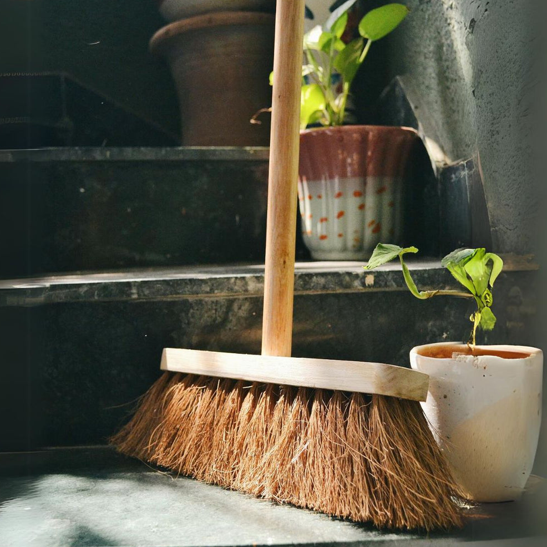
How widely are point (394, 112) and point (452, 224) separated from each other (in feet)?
1.20

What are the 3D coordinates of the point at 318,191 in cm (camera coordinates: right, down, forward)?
(8, -14, 107)

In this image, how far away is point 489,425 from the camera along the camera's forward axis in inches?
24.9

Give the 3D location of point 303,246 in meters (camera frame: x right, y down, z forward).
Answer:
(0.06, -0.05, 1.21)

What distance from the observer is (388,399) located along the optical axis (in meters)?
0.63

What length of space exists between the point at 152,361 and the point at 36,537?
1.06 ft

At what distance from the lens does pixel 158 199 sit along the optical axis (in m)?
1.08

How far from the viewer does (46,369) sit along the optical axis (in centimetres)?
86

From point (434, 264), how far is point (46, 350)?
0.58 meters

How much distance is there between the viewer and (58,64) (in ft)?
4.78

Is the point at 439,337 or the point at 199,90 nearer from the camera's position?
the point at 439,337

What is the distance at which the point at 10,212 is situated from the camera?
40.2 inches

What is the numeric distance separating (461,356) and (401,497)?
0.16 m

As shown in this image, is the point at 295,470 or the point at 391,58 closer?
the point at 295,470

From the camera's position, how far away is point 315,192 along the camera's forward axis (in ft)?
3.53

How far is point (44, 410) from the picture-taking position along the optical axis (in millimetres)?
858

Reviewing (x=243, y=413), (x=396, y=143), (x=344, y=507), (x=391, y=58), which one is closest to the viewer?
(x=344, y=507)

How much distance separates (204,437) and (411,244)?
57 cm

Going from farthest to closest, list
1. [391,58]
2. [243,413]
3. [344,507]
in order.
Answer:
[391,58]
[243,413]
[344,507]

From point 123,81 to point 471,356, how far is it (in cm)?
117

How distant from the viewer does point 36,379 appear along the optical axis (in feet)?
2.83

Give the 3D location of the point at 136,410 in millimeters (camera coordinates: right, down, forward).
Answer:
(-192, 193, 863)

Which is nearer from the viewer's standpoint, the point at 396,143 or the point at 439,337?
the point at 439,337
